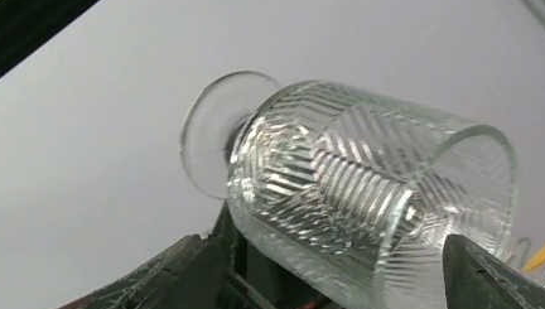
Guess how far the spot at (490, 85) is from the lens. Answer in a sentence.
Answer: The depth of the spot at (490, 85) is 0.72m.
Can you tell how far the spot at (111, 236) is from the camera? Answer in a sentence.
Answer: In camera coordinates, the spot at (111, 236) has a depth of 0.78m.
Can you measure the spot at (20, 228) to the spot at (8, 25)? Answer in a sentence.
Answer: The estimated distance from the spot at (8, 25) to the spot at (20, 228) is 2.04m.
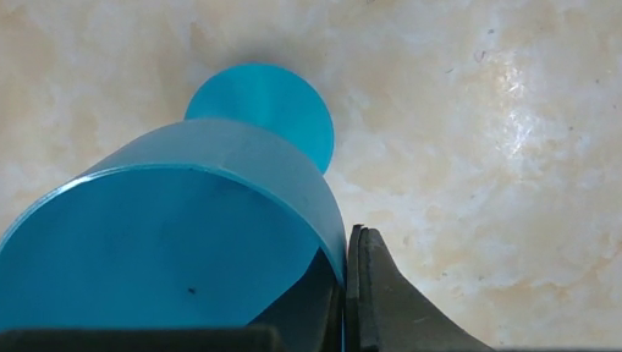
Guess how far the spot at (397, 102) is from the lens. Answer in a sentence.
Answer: The depth of the spot at (397, 102) is 0.28m.
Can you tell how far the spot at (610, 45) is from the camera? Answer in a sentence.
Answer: In camera coordinates, the spot at (610, 45) has a depth of 0.27m.
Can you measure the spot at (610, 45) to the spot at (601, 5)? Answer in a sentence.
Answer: The estimated distance from the spot at (601, 5) to the spot at (610, 45) is 0.02m.
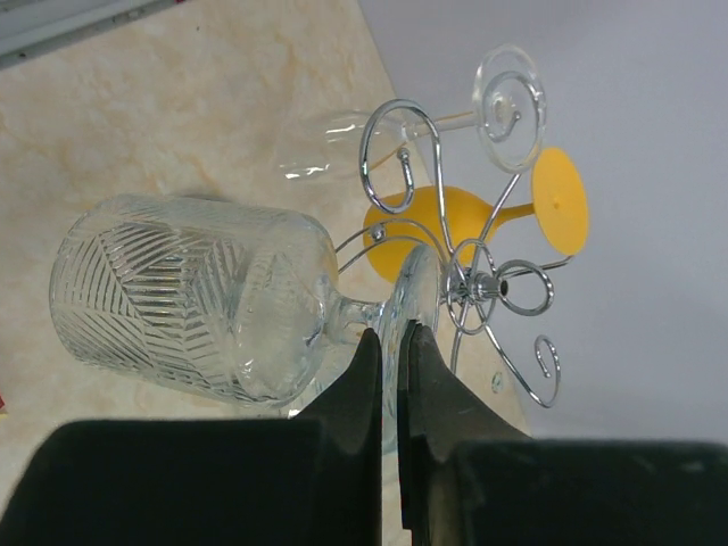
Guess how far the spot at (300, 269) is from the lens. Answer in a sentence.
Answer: The depth of the spot at (300, 269) is 0.16m.
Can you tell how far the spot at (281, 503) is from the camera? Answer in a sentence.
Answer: In camera coordinates, the spot at (281, 503) has a depth of 0.03m.
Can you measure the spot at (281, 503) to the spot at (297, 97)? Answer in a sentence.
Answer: The estimated distance from the spot at (297, 97) to the spot at (281, 503) is 0.60m.
